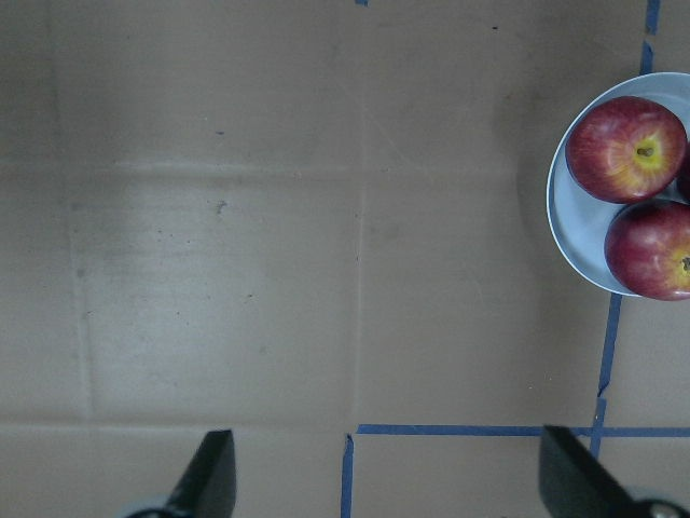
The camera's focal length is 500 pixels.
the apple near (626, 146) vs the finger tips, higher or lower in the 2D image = higher
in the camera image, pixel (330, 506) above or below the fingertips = below
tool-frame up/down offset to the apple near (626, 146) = up 118 millimeters
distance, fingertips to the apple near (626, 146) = 301 millimeters
